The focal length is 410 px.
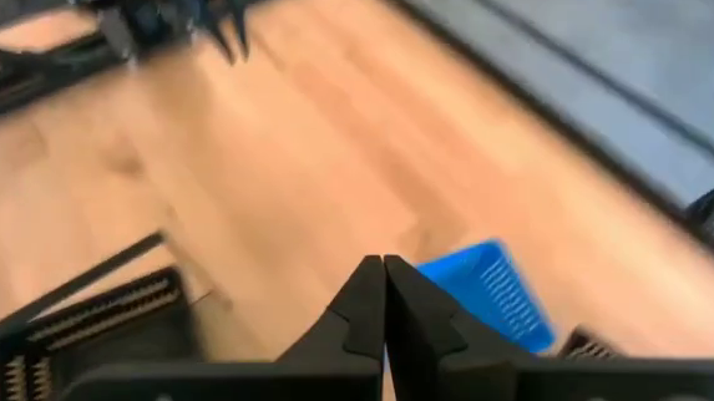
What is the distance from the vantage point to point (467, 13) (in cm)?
224.7

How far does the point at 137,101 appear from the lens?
584mm

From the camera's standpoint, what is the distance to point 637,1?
2361 mm

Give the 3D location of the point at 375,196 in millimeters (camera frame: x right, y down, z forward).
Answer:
(23, -5, 512)

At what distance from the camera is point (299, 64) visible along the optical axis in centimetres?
63.0

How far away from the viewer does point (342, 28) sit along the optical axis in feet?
2.211

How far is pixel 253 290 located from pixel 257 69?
1.165 feet

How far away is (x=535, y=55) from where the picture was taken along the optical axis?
210.4 centimetres

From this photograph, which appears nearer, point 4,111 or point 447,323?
point 447,323

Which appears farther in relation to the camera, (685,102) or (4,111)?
(685,102)

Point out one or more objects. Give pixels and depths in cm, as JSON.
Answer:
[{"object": "loose blue basket", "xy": [487, 294], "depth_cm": 44.2}]

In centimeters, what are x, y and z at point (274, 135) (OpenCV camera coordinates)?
(-11.4, -9.1, 55.8)

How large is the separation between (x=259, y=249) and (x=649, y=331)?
17.58 inches

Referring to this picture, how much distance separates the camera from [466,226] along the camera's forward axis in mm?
496

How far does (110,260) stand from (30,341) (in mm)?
124

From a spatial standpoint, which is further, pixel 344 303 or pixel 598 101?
pixel 598 101

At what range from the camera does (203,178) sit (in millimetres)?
520

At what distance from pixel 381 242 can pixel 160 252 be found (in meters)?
0.261
